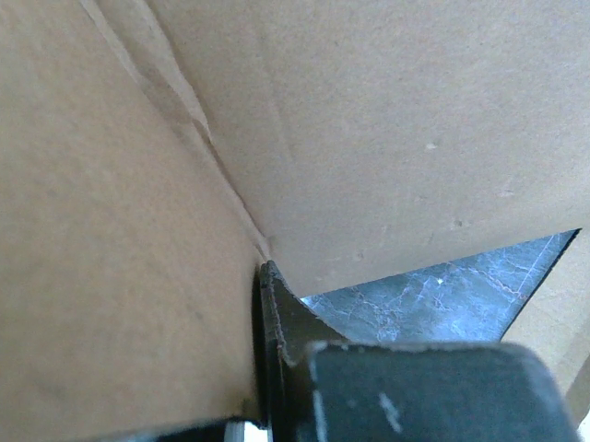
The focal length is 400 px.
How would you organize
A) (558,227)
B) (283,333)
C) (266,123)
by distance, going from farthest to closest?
1. (558,227)
2. (266,123)
3. (283,333)

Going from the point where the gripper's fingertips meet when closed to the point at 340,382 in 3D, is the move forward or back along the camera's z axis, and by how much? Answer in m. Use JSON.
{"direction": "back", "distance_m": 0.117}

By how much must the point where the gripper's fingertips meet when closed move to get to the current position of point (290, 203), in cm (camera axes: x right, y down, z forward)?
(1.3, -2.4, 0.6)

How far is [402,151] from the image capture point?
0.479 ft

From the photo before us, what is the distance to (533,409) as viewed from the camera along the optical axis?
0.104 ft

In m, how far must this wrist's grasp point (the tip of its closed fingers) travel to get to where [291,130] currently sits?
0.052

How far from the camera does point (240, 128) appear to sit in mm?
126

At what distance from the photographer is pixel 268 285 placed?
0.374ft

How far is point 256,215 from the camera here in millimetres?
155

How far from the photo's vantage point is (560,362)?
19.5cm

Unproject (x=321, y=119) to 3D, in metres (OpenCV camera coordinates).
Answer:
(0.008, -0.033, 0.130)

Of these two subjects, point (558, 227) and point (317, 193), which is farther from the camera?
point (558, 227)

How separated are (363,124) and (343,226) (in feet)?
0.163

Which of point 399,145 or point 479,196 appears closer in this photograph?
point 399,145

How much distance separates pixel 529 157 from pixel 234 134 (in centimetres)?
11.1

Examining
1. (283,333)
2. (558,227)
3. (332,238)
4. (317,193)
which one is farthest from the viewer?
(558,227)

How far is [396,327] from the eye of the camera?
216 millimetres

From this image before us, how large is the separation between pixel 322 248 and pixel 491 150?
0.076m

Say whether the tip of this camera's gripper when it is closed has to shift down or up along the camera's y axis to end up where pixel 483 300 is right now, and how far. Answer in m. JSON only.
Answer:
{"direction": "down", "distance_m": 0.024}

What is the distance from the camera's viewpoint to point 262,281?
0.398ft

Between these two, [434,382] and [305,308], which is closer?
[434,382]

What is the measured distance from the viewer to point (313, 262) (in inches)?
7.47

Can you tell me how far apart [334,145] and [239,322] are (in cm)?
7.4

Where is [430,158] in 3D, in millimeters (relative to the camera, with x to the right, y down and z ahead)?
(49, -23, 150)

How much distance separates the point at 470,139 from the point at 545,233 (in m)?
0.095

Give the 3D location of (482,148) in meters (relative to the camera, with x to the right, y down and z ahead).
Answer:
(0.067, -0.026, 0.150)

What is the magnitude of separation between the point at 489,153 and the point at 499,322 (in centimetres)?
9.9
